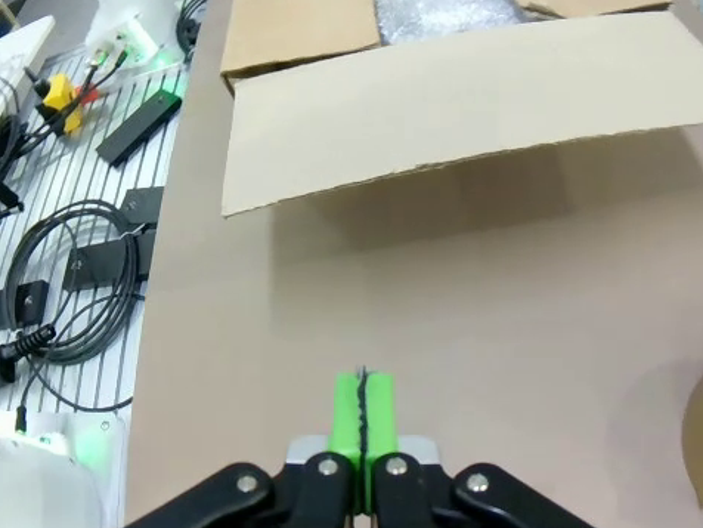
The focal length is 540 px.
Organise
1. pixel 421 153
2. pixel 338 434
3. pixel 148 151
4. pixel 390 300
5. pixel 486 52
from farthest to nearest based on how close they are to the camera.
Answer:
pixel 148 151
pixel 390 300
pixel 486 52
pixel 421 153
pixel 338 434

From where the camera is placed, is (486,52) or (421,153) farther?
(486,52)

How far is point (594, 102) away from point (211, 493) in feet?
0.943

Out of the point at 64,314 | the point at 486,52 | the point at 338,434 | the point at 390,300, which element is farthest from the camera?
the point at 64,314

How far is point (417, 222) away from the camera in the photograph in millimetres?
391

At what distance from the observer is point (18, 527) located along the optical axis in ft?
1.167

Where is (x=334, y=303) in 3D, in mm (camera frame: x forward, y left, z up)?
(371, 12, -28)

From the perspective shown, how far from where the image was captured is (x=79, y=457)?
49.7 centimetres

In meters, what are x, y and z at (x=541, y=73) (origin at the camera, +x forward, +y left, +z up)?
(0.301, -0.119, 0.119)

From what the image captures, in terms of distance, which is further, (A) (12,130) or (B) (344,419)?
(A) (12,130)

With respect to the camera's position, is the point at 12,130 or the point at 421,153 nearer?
the point at 421,153

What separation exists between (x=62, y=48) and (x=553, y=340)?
309.4cm

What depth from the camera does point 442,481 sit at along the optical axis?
105 mm

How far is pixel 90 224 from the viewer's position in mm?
674

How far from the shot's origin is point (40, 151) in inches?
31.85

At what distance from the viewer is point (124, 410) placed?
1.726 ft

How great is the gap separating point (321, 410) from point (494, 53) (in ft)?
0.850

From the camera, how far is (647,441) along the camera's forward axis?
0.903ft

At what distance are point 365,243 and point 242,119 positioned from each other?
0.127 metres

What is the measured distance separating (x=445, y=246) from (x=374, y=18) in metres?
0.181

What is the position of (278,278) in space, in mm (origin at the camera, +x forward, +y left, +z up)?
(391, 55, -11)

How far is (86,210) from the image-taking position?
0.651 meters
